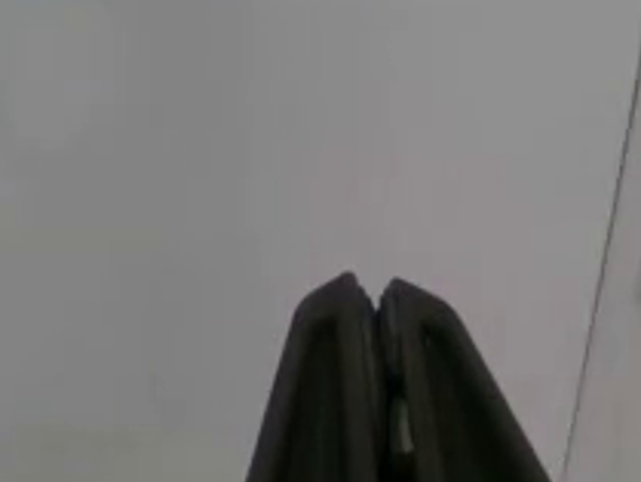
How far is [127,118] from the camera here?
52.3 cm

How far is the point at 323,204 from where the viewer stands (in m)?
0.536

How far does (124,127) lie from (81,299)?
0.127 m

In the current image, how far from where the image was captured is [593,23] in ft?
1.509

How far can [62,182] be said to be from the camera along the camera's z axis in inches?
21.84

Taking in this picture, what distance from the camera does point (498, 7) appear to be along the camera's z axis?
18.25 inches

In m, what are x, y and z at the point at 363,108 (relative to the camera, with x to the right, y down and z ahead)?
(0.021, -0.063, 0.501)

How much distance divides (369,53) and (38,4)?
16.3 centimetres

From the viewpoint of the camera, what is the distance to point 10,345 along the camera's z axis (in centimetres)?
63.3

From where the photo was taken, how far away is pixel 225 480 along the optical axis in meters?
0.671

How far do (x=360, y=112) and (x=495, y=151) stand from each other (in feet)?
0.228

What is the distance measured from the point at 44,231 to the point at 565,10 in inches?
12.15

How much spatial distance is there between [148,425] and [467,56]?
328 mm

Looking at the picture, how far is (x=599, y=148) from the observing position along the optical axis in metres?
0.492

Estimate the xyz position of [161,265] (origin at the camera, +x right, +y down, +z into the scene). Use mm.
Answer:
(-92, 15, 575)

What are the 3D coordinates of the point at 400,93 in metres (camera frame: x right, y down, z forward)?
(0.038, -0.070, 0.492)

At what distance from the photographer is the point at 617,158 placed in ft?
1.623

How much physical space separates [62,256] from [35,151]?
0.069 meters
